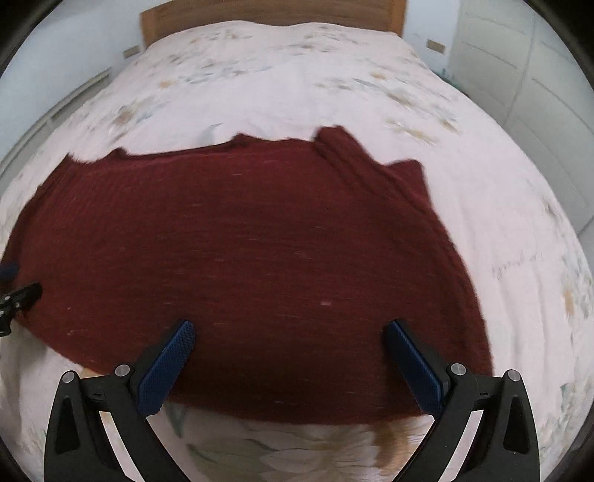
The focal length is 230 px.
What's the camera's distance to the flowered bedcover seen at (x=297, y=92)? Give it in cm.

31.6 cm.

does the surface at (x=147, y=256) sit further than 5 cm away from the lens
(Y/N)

Y.

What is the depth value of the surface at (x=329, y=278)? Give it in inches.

4.9 in.

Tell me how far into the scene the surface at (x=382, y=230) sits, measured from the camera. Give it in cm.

13.9 cm.

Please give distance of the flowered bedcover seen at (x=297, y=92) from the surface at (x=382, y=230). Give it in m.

0.315 m.

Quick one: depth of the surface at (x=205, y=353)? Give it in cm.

10.5 cm.

